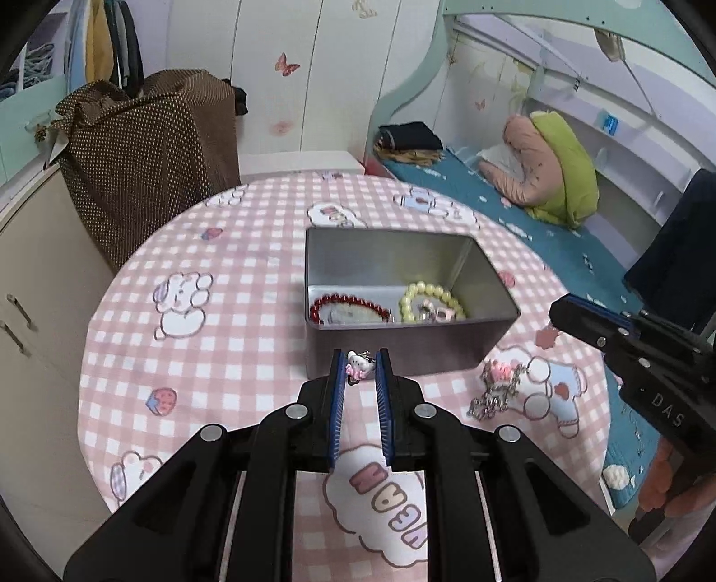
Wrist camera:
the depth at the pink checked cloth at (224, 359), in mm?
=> 187 millimeters
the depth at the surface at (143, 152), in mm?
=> 487 millimeters
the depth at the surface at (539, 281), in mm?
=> 312 millimeters
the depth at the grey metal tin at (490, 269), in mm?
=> 203 millimeters
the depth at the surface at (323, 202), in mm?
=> 360 millimeters
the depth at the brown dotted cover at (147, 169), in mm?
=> 522 millimeters
